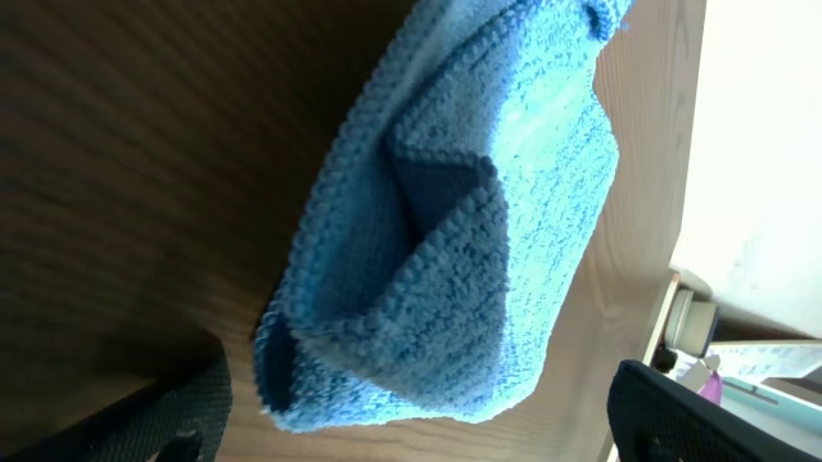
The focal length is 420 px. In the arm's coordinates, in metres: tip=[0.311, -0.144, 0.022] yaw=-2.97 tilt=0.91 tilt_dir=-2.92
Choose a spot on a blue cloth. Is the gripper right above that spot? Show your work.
Blue cloth: pixel (460, 191)
Where the gripper would land: (409, 379)
Error right in the picture ~ 0.009 m
Error up in the picture ~ 0.044 m
Picture right, in the arm's axes = (cos(yaw), sin(yaw)) = (cos(-2.97), sin(-2.97)) = (-0.985, -0.171)
Picture up, in the arm's axes = (-sin(yaw), cos(yaw)) = (0.171, -0.985)
Move = error right * picture right + error up * picture up = 0.009 * (-0.985, -0.171) + 0.044 * (0.171, -0.985) = (-0.001, -0.045) m
Goal = tip + move = (0.311, -0.144) + (-0.001, -0.045) = (0.310, -0.189) m
Distance to move = sqrt((-0.001)**2 + (-0.045)**2) = 0.045 m
Lined up (within 0.02 m)? 0.045 >= 0.02, so no
